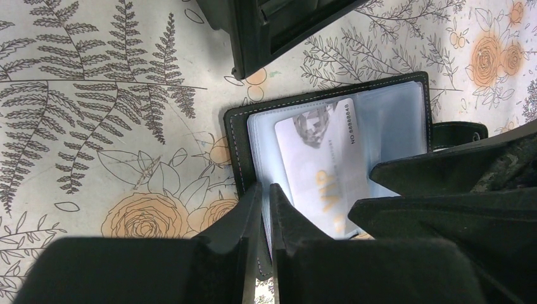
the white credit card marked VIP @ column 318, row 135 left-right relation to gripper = right
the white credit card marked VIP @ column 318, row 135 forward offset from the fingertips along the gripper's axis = 3 cm
